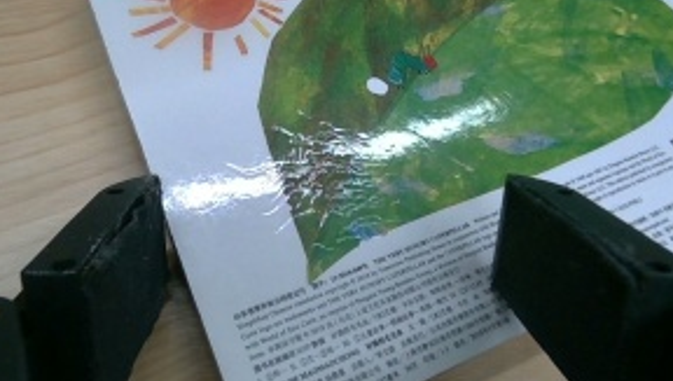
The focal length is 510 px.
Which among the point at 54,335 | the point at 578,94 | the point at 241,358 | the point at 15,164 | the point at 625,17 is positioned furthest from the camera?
the point at 625,17

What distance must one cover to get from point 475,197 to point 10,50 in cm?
11.9

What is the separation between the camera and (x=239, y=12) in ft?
0.42

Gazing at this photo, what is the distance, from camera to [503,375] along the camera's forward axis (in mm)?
110

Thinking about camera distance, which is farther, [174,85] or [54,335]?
[174,85]

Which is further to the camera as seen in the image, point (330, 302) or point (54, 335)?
point (330, 302)

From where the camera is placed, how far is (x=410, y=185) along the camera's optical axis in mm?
109

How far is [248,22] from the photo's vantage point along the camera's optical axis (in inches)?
4.98

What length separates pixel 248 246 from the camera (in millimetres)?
94

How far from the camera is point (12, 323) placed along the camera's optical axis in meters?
0.06

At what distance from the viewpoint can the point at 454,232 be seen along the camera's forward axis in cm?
10.5

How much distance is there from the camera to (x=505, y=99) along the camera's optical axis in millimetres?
133

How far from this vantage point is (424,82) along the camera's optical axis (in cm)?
12.9

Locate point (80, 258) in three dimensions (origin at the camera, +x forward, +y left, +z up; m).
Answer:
(0.062, 0.033, -0.009)

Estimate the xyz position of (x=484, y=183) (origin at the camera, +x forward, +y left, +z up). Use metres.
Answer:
(0.115, -0.032, 0.002)

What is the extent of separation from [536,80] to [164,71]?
96 mm

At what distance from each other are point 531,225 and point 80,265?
0.229ft

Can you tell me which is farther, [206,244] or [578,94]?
[578,94]

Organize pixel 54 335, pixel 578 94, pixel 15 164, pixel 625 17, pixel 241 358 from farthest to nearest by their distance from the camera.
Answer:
pixel 625 17 > pixel 578 94 > pixel 15 164 > pixel 241 358 > pixel 54 335

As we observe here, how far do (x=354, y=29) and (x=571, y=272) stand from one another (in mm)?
84

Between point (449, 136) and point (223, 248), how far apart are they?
5.9 cm

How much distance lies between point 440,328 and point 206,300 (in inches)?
1.68

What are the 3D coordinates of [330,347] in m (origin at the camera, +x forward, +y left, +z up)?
(0.089, 0.001, -0.027)
